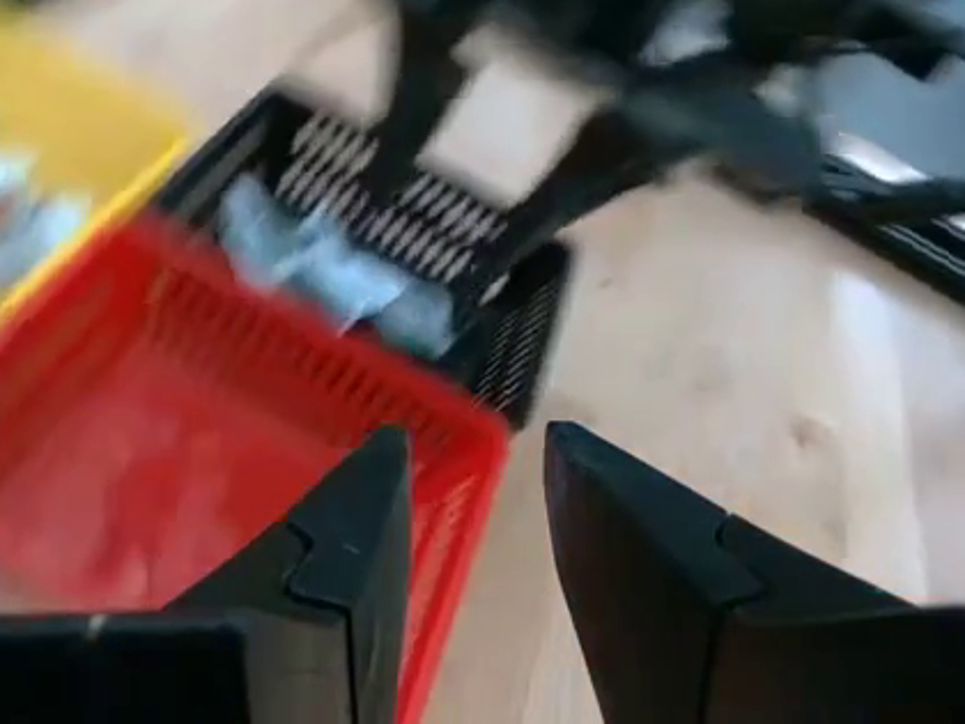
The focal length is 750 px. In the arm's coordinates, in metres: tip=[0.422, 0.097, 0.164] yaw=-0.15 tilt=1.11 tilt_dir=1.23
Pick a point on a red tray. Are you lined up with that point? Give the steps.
Red tray: at (150, 412)
Spot straight below the gripper: (241, 715)
Offset right in the picture ≈ -0.048 m
Offset up in the picture ≈ 0.094 m
Picture right, in the arm's axes = (cos(yaw), sin(yaw)) = (cos(-0.15), sin(-0.15)) = (0.989, -0.149)
Picture up, in the arm's axes = (-sin(yaw), cos(yaw)) = (0.149, 0.989)
Move = offset right × picture right + offset up × picture up = -0.048 × (0.989, -0.149) + 0.094 × (0.149, 0.989) = (-0.033, 0.100) m
Target = tip + move = (0.422, 0.097) + (-0.033, 0.100) = (0.389, 0.197) m
Length of the move = √((-0.033)² + 0.100²) = 0.105 m
Lined up (within 0.02 m)? 0.105 ≥ 0.02, so no
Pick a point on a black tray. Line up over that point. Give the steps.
Black tray: at (288, 141)
Spot straight below the gripper: (241, 715)
Offset right in the picture ≈ -0.020 m, ignoring height (the point only appears right of the landing spot because of the viewpoint)
Offset up in the picture ≈ 0.226 m
Picture right, in the arm's axes = (cos(yaw), sin(yaw)) = (cos(-0.15), sin(-0.15)) = (0.989, -0.149)
Picture up, in the arm's axes = (-sin(yaw), cos(yaw)) = (0.149, 0.989)
Move = offset right × picture right + offset up × picture up = -0.020 × (0.989, -0.149) + 0.226 × (0.149, 0.989) = (0.014, 0.226) m
Target = tip + move = (0.422, 0.097) + (0.014, 0.226) = (0.436, 0.323) m
Length of the move = √(0.014² + 0.226²) = 0.226 m
Lined up to begin with (within 0.02 m)? 0.226 ≥ 0.02, so no
